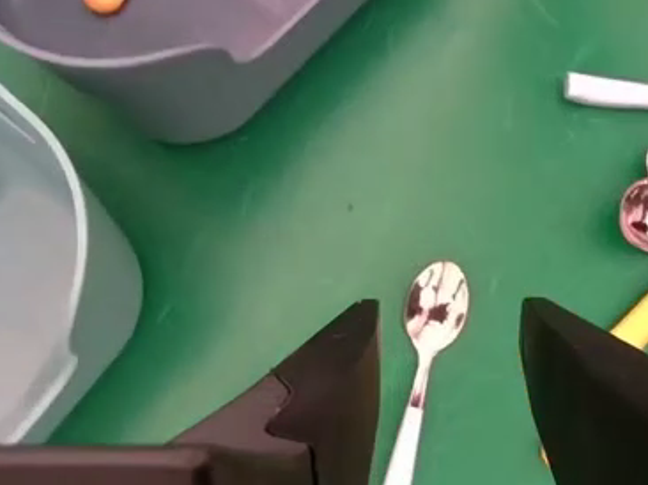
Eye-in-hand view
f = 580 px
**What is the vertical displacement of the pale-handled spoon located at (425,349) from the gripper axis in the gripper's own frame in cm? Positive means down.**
+9.2

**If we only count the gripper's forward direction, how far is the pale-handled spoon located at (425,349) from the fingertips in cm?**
14.1

